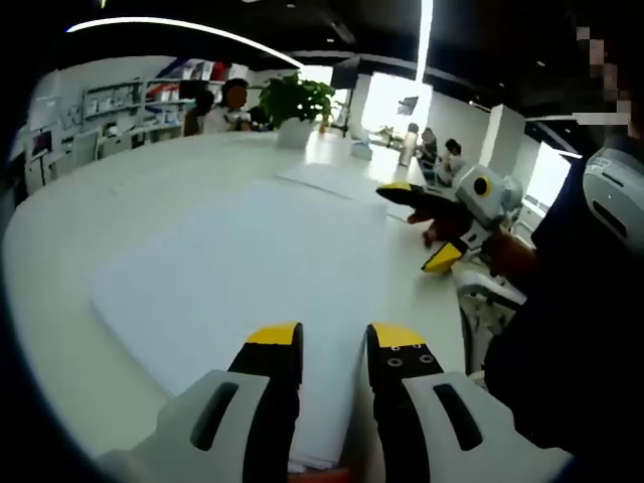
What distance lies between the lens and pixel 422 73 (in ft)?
11.323

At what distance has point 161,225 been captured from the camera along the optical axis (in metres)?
0.190

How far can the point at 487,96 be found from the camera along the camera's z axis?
315.2 cm

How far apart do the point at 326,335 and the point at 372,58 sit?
561.5 centimetres

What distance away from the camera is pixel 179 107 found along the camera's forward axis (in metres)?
3.297

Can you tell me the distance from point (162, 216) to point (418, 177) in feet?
2.844

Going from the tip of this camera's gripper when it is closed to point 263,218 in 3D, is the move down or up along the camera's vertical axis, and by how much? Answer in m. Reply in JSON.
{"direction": "up", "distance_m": 0.070}

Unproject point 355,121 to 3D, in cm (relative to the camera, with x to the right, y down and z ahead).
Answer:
(62.2, -305.7, 512.6)

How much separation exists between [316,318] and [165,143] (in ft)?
3.477

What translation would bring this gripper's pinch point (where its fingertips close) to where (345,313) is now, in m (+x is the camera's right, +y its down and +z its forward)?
(0.012, 0.007, 0.026)

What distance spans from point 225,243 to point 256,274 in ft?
0.184

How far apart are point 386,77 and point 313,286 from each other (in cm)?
604.2

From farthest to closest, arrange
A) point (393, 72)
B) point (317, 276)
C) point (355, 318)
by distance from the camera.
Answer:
point (393, 72), point (317, 276), point (355, 318)

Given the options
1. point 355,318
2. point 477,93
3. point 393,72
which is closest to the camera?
point 355,318

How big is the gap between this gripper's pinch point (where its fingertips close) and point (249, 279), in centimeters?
7.3

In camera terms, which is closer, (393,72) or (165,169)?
(165,169)

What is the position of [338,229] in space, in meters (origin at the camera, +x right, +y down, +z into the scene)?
(0.008, -0.007, 0.264)

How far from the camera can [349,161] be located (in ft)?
2.464

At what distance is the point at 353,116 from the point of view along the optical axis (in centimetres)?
509.6

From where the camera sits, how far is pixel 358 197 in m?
0.403

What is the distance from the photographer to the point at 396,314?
17.2cm

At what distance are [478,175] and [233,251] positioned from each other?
0.998 feet

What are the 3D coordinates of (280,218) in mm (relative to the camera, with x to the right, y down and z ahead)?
(-65, -20, 260)

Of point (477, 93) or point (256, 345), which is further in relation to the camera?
point (477, 93)

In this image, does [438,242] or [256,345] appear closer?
[256,345]

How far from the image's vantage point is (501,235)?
0.882 feet

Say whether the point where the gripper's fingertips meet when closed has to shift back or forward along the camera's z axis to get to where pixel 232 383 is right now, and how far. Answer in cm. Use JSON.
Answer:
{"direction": "back", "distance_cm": 7.0}
